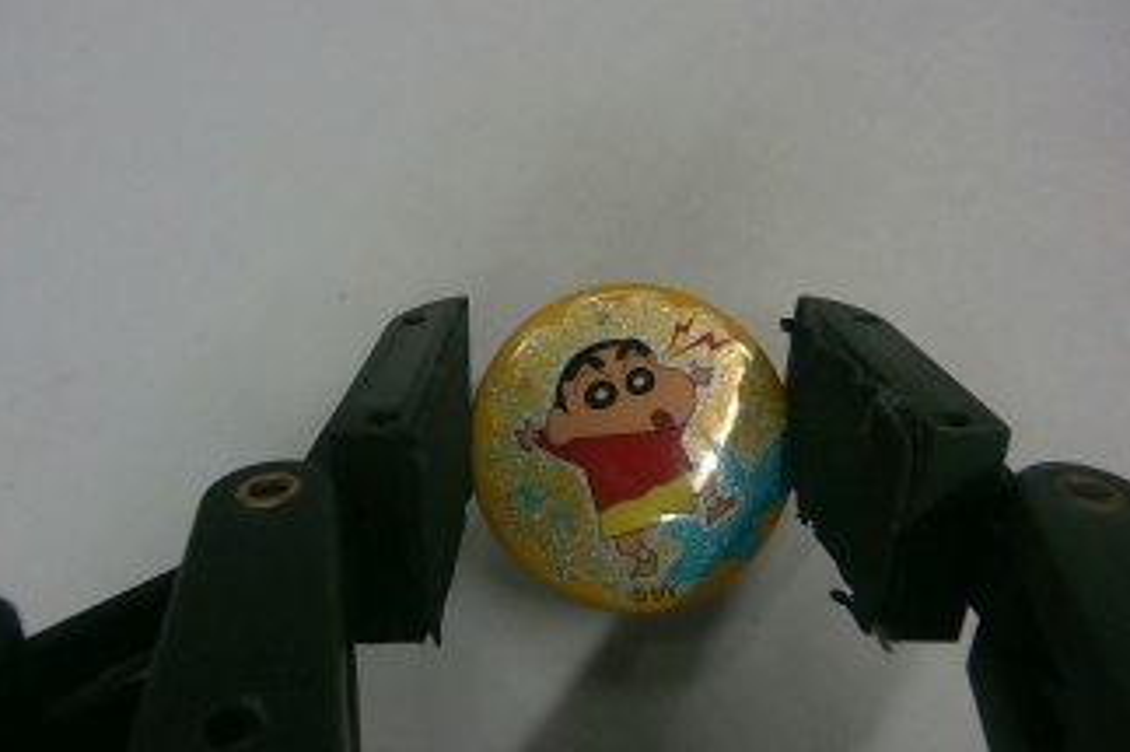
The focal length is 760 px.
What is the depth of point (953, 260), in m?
0.14
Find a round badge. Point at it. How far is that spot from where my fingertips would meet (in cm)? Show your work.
Where the fingertips would meet: pixel (624, 383), depth ≈ 11.4 cm
Round badge: pixel (627, 410), depth ≈ 9.0 cm
Ahead = object depth − fingertip depth = 9.0 − 11.4 = -2.4 cm
Right of the fingertips ≈ -0.2 cm
Down from the fingertips ≈ 0.2 cm
Total distance = √(ahead² + right² + down²) = √((-2.4)² + (-0.2)² + 0.2²) = 2.4 cm
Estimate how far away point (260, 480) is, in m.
0.07
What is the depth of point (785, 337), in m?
0.13
